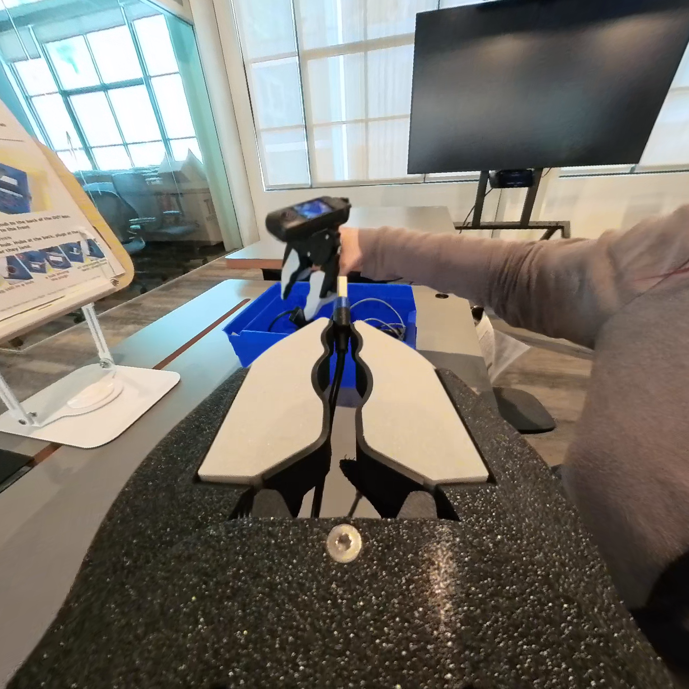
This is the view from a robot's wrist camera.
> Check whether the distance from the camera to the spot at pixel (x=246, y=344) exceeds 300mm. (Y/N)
Y
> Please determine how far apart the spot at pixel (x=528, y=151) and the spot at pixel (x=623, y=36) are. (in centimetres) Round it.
72cm
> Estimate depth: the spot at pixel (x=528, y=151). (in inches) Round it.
88in
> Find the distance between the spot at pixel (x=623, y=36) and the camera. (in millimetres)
1848mm
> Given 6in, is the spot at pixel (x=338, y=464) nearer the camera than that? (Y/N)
N
